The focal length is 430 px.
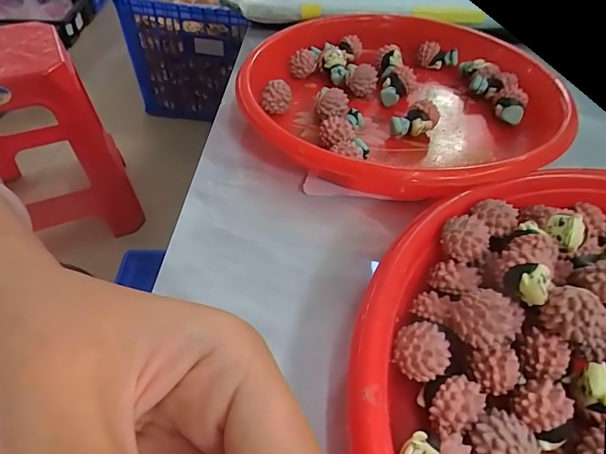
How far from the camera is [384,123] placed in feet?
0.901

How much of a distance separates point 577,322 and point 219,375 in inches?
4.89

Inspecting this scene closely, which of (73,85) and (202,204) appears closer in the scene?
(202,204)

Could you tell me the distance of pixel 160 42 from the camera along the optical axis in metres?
1.516

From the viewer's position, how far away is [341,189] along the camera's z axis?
0.754 feet

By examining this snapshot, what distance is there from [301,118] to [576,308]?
0.190 m

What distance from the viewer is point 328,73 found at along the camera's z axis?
0.305m

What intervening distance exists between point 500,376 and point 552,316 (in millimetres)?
29

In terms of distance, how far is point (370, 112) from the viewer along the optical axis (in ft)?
0.932

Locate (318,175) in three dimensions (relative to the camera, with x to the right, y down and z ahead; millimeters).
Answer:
(9, -28, 232)

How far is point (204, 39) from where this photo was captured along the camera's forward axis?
1.492 metres

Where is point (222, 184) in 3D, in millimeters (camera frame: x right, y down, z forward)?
(-44, -24, 234)

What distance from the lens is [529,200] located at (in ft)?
0.669

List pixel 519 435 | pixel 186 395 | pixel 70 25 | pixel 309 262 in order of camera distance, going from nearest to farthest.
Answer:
pixel 186 395 → pixel 519 435 → pixel 309 262 → pixel 70 25

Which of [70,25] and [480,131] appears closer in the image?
[480,131]

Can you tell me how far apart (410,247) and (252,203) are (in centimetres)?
9.1

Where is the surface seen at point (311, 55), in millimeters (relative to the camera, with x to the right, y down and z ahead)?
(6, -122, 303)

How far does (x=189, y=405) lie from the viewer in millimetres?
95

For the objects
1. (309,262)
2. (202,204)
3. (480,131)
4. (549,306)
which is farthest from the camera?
(480,131)

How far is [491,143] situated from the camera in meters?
0.267

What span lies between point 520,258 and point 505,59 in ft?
0.671

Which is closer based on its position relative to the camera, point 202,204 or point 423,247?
point 423,247

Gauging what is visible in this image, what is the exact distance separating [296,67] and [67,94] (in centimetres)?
93.9
